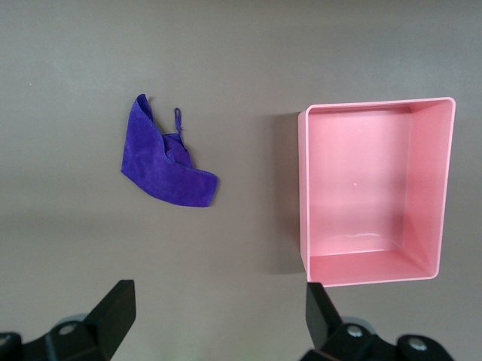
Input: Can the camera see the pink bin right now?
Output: yes
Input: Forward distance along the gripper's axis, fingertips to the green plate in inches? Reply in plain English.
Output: I can't find the green plate in this picture.
